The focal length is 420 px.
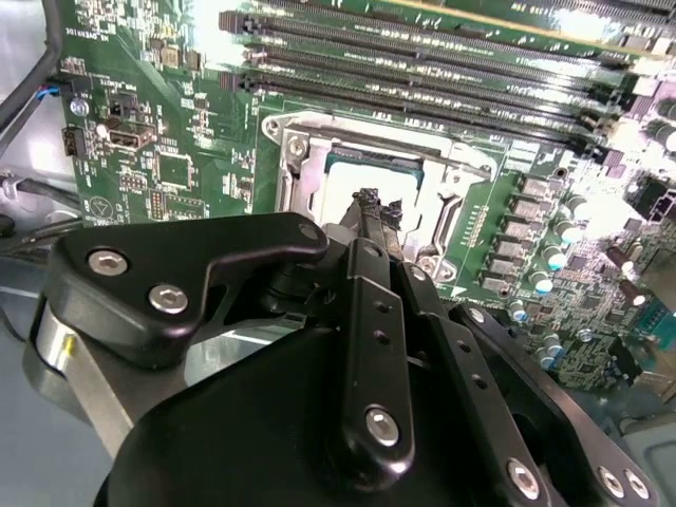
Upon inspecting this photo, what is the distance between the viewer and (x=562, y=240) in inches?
7.34

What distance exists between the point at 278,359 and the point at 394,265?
59 mm

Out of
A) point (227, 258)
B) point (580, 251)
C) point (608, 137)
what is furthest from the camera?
point (580, 251)

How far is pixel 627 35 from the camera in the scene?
15.0 centimetres

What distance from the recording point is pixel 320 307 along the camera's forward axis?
10.8 centimetres

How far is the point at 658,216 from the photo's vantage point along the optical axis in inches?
6.88

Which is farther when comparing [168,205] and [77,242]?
[168,205]

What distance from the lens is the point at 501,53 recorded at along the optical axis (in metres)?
0.156

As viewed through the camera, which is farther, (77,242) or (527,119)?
(527,119)

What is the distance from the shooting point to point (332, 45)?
0.160 metres

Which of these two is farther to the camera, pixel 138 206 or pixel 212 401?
pixel 138 206

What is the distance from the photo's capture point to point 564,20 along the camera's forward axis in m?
0.149

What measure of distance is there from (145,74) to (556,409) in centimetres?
19.0

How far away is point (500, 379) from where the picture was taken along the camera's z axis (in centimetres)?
10.3

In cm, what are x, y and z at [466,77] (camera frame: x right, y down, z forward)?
(5.0, -6.7, 16.2)

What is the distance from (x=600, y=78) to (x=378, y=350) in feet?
0.477

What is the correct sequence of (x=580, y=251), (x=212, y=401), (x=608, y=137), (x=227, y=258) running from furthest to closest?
(x=580, y=251) → (x=608, y=137) → (x=227, y=258) → (x=212, y=401)

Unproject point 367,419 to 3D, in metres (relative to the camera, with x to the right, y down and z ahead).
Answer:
(0.005, 0.025, 0.062)

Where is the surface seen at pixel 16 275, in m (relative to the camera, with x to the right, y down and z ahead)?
(-0.192, 0.014, 0.249)

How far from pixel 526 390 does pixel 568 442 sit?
0.015 m

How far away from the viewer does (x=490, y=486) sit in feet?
0.203

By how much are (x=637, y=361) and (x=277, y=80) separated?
0.215 metres

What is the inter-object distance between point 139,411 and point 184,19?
156 millimetres
